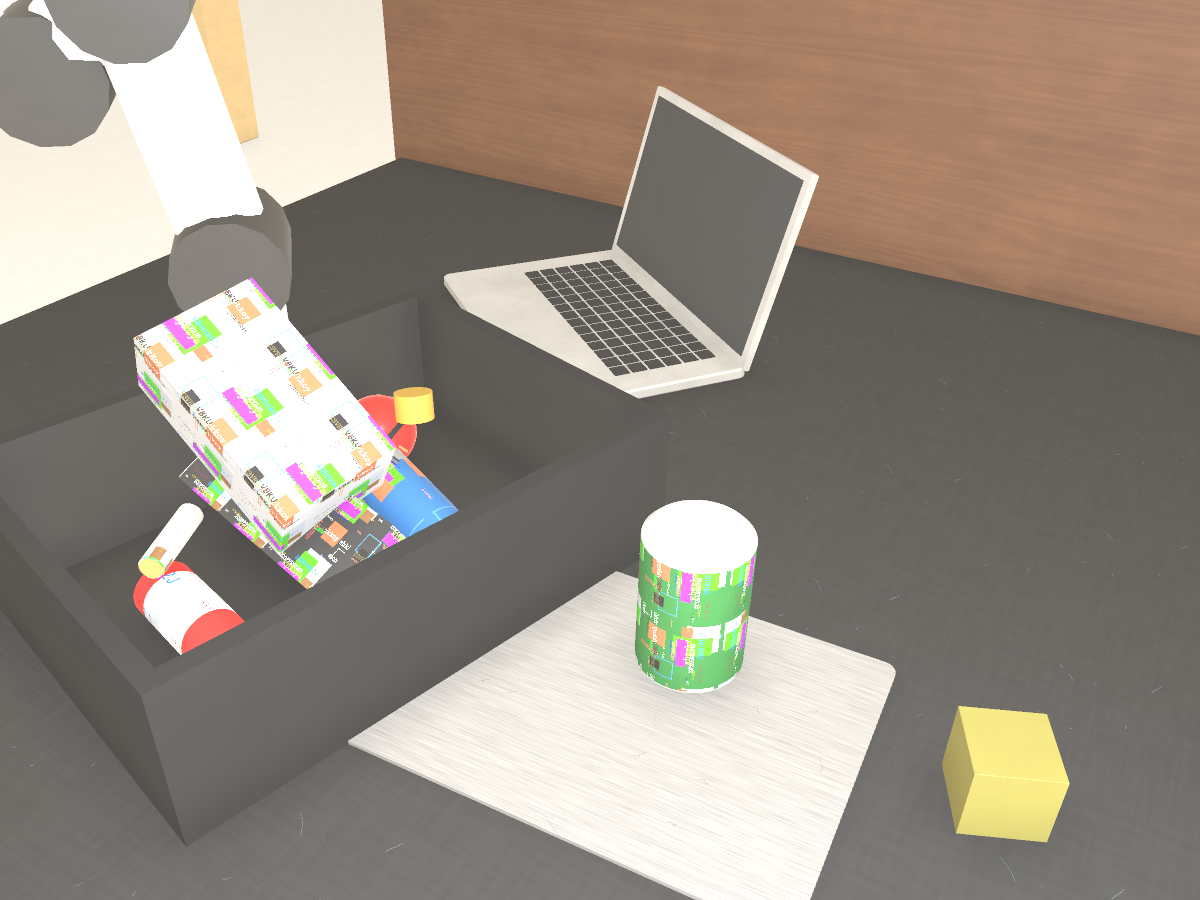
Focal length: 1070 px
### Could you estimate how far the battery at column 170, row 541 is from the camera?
About 738 millimetres.

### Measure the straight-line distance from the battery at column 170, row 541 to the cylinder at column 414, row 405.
Somewhere around 198 millimetres.

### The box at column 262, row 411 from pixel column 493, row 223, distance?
The distance is about 774 millimetres.

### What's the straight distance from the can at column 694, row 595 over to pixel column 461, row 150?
Estimated: 1082 millimetres.

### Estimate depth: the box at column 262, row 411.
Roughly 692 millimetres from the viewpoint.

